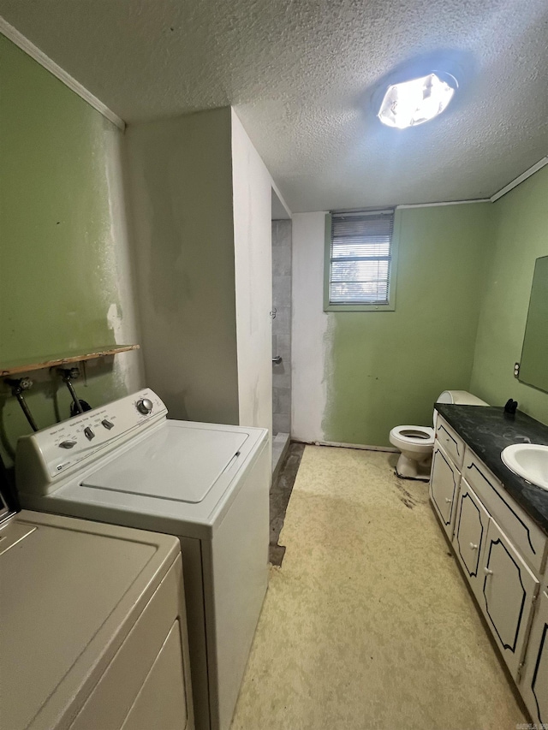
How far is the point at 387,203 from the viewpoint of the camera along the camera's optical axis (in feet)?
8.45

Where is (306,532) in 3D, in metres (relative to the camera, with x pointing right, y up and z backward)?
(0.22, -1.11, -1.97)

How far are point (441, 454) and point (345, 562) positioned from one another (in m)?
0.92

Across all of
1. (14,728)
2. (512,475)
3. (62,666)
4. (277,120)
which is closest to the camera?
(14,728)

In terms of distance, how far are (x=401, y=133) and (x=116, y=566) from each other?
2136 millimetres

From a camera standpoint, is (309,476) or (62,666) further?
(309,476)

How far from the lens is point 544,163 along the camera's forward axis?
5.92 ft

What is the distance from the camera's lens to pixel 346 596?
155cm

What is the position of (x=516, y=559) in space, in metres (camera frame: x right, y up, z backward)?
(0.92, -0.74, -1.13)

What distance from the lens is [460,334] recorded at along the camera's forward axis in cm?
267

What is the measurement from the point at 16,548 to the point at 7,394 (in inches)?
20.7

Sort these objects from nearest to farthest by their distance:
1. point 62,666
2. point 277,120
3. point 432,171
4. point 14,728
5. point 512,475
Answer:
1. point 14,728
2. point 62,666
3. point 512,475
4. point 277,120
5. point 432,171

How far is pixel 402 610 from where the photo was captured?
148 centimetres

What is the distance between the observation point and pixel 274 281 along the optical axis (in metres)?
3.00

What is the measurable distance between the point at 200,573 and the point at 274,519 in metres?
1.37

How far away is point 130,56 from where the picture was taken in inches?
42.8

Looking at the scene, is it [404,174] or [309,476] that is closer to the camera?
[404,174]

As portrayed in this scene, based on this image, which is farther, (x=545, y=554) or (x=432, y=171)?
(x=432, y=171)

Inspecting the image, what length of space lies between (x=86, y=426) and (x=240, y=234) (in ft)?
3.69

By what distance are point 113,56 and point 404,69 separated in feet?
3.56

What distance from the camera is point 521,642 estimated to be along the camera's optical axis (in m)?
1.09

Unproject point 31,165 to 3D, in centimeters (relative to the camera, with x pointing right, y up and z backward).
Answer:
(-90, 74, -110)

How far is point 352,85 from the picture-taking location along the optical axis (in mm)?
1217
